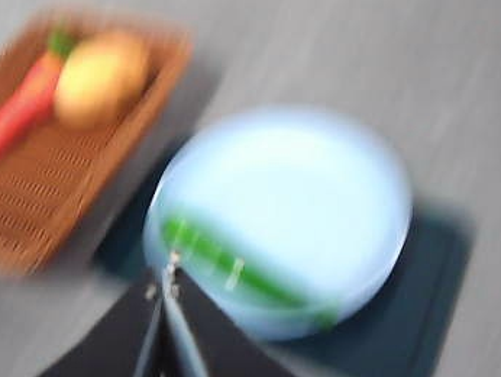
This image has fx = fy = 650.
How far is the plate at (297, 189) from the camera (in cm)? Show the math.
Actual size ~ 19.8 cm
Opposite edges: (182, 146), (383, 283)
Size in pixels = sqrt((383 - 182)**2 + (283 - 146)**2) = 243 px
Depth = focal length * actual size / size in pixels = 650 * 19.8 / 243 = 53.0 cm
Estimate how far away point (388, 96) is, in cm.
61.0
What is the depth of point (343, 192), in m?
0.528
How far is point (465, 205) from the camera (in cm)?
51.2
